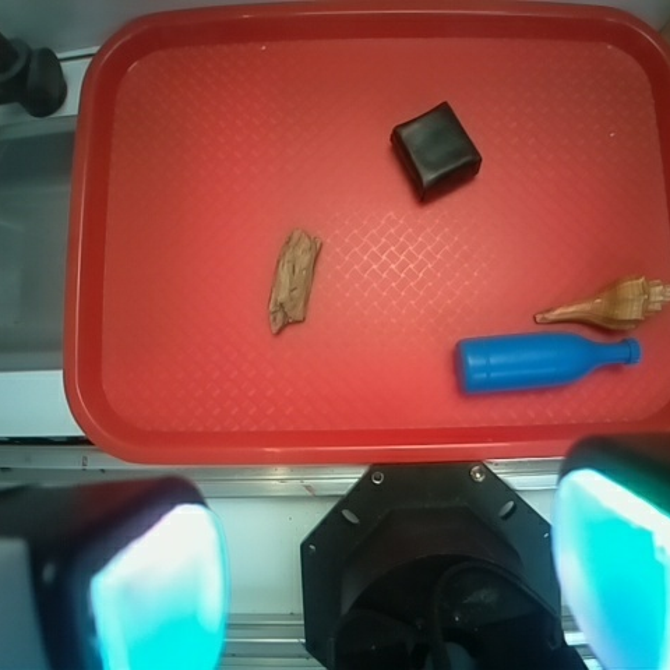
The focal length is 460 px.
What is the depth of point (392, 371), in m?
0.286
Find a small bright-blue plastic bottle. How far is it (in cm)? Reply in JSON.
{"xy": [540, 365], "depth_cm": 26.6}
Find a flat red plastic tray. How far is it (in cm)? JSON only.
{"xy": [387, 433], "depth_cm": 28.0}
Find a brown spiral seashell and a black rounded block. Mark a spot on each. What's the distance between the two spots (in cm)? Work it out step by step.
Brown spiral seashell: at (612, 302), depth ≈ 27.6 cm
Black rounded block: at (438, 148), depth ≈ 27.4 cm
Difference across the image ≈ 14.0 cm
Depth difference = 27.6 - 27.4 = 0.2 cm
Distance = √(difference across the image² + depth difference²) = √(14.0² + 0.2²) = 14.0 cm
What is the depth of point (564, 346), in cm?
26.9
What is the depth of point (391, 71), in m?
0.302
